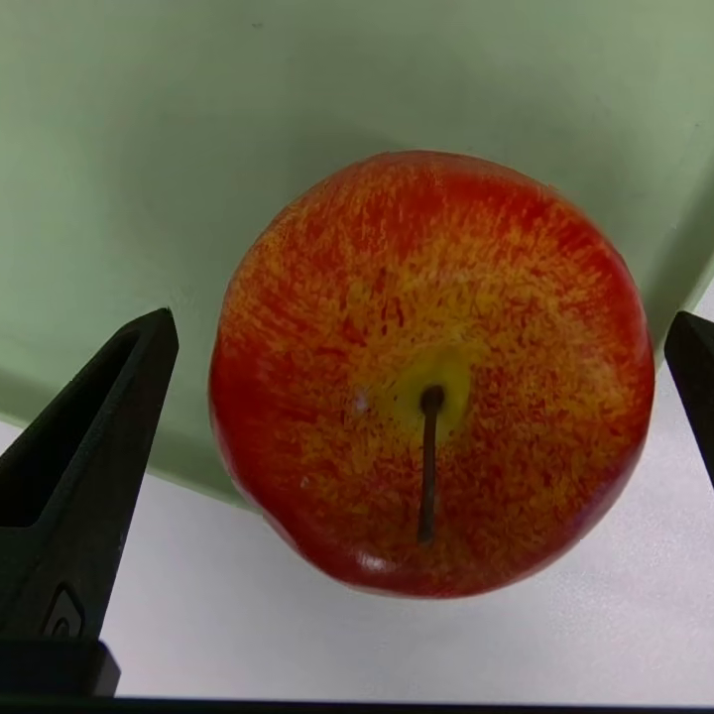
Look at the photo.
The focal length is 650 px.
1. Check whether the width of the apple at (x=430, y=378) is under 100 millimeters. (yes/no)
Yes.
